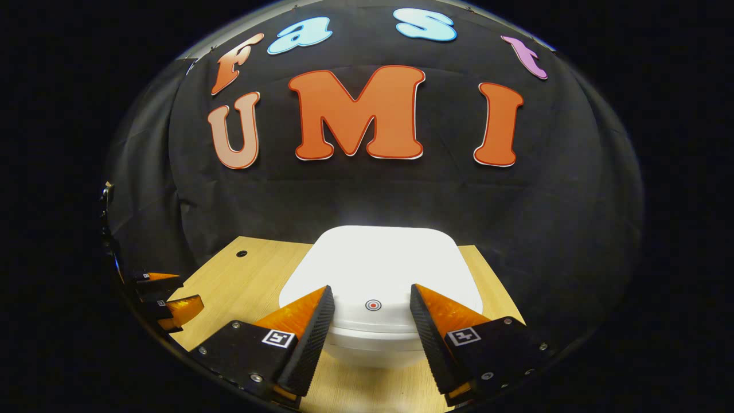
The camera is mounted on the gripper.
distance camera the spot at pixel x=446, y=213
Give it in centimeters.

55.5

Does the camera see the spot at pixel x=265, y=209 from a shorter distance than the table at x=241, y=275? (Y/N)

N

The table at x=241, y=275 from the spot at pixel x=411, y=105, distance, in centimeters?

79.9

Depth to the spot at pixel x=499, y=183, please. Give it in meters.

0.462

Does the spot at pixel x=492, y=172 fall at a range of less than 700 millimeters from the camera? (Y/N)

Y

